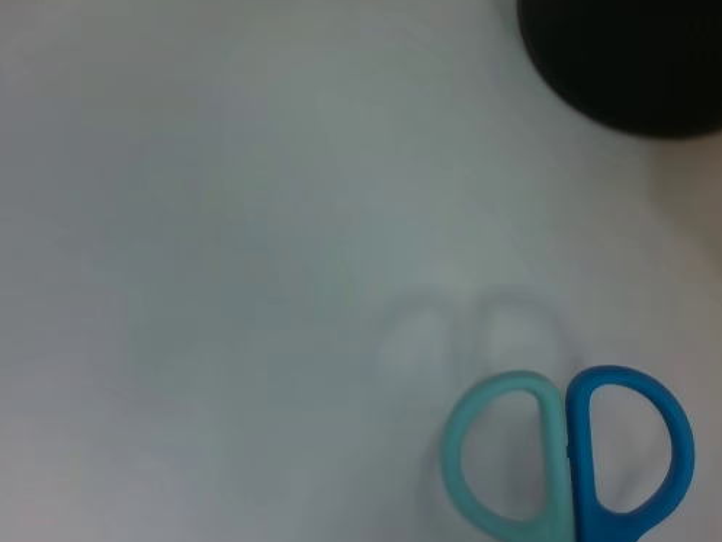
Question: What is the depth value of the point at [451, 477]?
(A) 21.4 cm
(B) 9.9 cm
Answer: (A)

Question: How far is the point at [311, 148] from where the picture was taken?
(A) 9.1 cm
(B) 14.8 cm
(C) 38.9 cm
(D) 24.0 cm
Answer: (D)

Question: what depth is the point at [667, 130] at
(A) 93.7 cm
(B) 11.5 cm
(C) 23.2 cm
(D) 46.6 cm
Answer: (C)

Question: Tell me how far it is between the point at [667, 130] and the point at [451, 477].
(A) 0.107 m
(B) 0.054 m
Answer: (A)

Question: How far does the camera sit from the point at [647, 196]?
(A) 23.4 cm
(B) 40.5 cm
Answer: (A)

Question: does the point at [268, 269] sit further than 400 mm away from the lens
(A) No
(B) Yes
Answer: (A)

